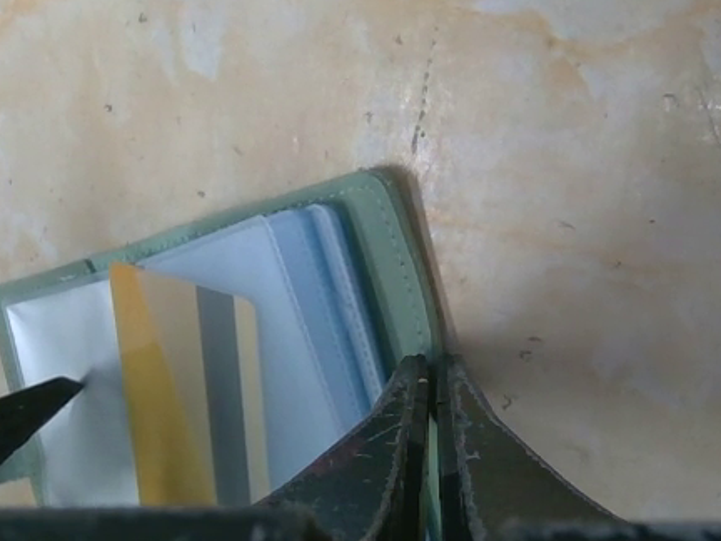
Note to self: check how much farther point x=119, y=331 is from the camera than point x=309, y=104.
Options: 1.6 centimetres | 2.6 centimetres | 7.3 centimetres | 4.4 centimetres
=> 4.4 centimetres
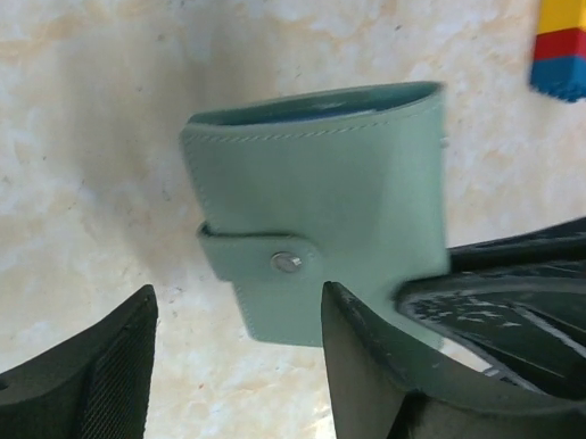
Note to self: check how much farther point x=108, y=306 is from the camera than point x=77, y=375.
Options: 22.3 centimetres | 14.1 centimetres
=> 14.1 centimetres
